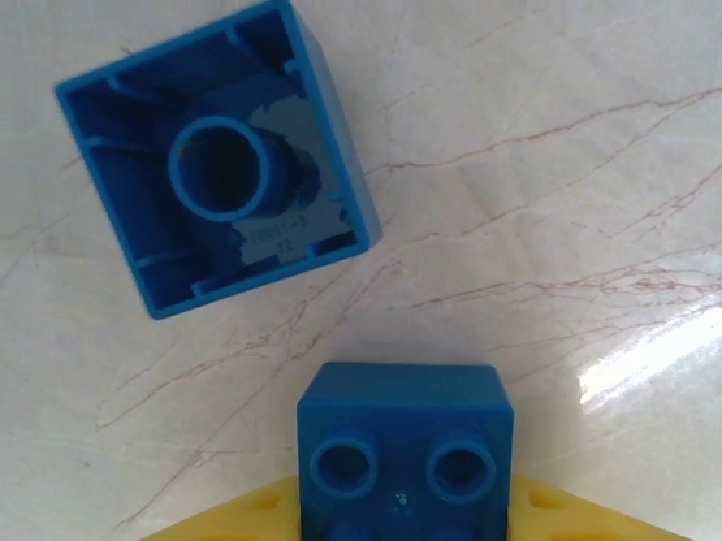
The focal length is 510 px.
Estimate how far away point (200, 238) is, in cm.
8.7
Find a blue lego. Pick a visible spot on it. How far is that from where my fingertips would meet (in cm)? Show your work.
Where the fingertips would meet: pixel (404, 506), depth ≈ 9.3 cm
Blue lego: pixel (212, 135), depth ≈ 6.9 cm
Forward = object depth − fingertip depth = 6.9 − 9.3 = -2.4 cm
Right of the fingertips ≈ -2.6 cm
Down from the fingertips ≈ -5.9 cm
Total distance = √(forward² + right² + down²) = √((-2.4)² + (-2.6)² + (-5.9)²) = 6.9 cm
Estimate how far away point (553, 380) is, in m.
0.091
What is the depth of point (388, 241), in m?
0.088
